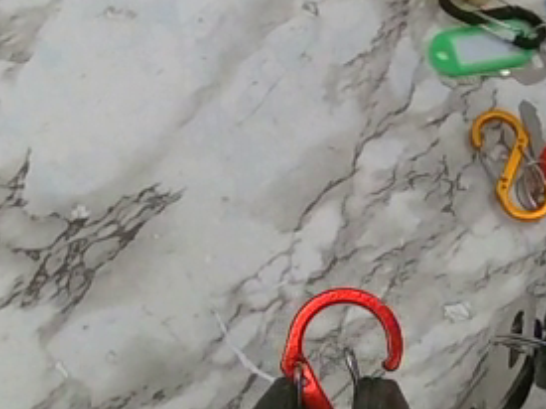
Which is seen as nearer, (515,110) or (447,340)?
(447,340)

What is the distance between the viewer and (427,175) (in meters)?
0.318

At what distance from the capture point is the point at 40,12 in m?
0.334

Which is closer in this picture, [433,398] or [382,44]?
[433,398]

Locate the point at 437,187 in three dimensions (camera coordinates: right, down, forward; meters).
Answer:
(0.068, -0.007, 0.317)

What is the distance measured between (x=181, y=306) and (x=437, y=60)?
153mm

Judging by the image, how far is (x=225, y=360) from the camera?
282mm

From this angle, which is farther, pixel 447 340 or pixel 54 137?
pixel 54 137

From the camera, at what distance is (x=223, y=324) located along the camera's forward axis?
28.7 centimetres

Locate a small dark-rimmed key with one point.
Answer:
[491, 394]

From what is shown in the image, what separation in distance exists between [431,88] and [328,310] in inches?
4.33

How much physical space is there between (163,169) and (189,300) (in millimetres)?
54

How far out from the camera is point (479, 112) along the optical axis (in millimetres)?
333

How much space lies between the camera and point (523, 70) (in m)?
0.343

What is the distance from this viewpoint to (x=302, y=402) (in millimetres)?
140

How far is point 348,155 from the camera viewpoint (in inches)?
12.57

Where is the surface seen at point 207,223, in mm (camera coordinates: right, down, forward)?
(-24, 8, 303)

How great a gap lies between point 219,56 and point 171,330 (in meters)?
0.117
